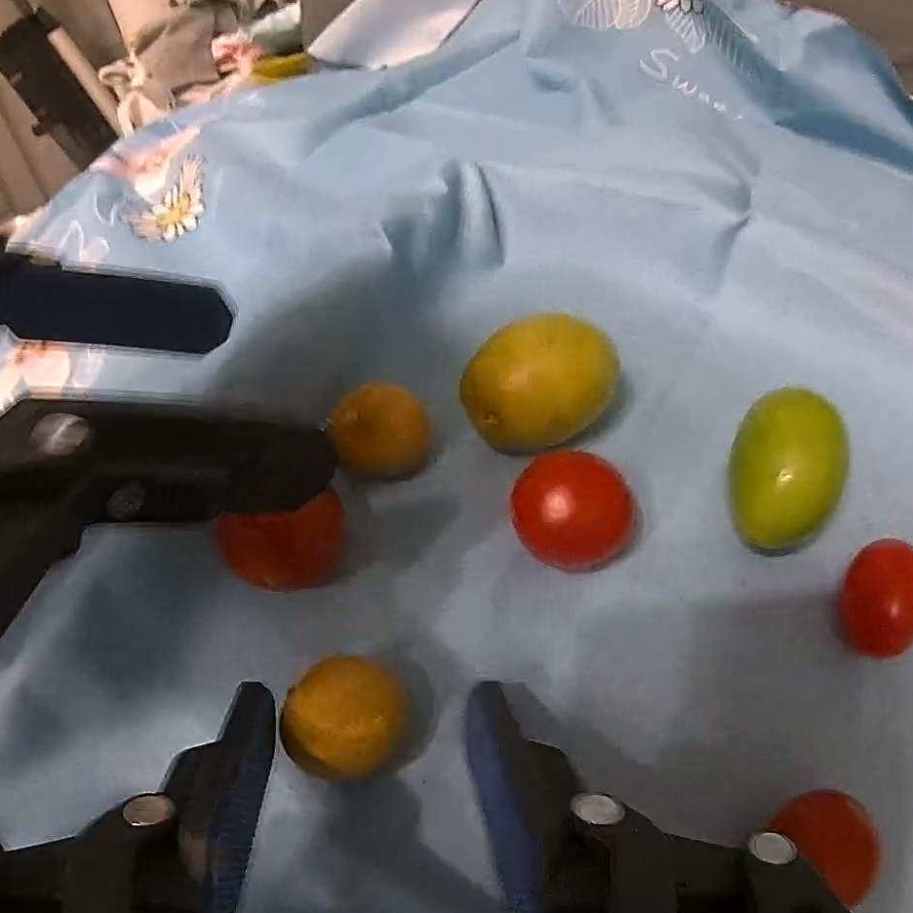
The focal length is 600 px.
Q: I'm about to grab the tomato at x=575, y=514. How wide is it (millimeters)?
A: 29
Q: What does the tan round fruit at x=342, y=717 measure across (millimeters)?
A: 24
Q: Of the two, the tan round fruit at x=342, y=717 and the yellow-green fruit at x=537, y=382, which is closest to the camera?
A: tan round fruit
